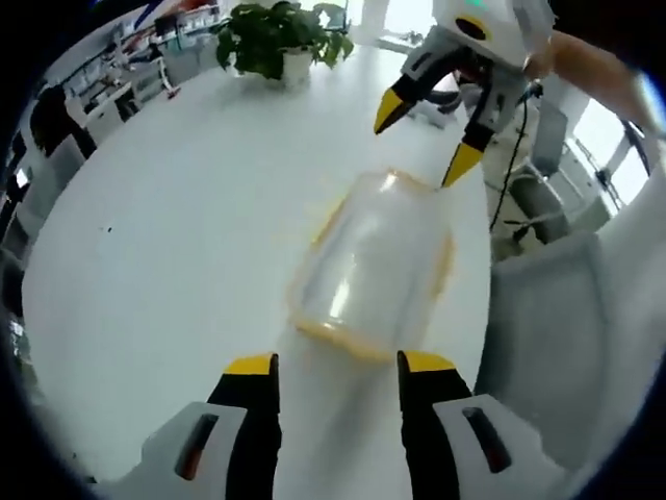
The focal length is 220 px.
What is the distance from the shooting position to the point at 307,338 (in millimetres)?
201

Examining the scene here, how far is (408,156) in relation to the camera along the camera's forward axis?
35.9 cm

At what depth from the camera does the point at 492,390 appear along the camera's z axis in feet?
0.595

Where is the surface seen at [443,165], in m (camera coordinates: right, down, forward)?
(0.199, -0.162, 0.364)

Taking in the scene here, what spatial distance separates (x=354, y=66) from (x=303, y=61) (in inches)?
16.66

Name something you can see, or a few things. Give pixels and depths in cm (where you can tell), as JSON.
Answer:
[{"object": "potted plant", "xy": [279, 40]}, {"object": "white table", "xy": [177, 240], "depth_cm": 23.4}]

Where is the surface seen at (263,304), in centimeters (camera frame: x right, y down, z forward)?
(-7.6, 5.5, 21.2)

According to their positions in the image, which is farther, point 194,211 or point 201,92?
point 201,92

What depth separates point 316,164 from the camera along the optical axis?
32.1 cm

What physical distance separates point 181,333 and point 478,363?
13.30 inches

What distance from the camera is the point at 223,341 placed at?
0.187 metres

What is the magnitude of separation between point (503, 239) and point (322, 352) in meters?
1.535

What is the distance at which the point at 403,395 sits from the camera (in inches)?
2.95

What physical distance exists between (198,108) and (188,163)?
0.284 m

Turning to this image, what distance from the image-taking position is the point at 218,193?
27.6 cm

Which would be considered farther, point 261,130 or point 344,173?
point 261,130

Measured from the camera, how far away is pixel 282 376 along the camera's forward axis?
18.0 cm
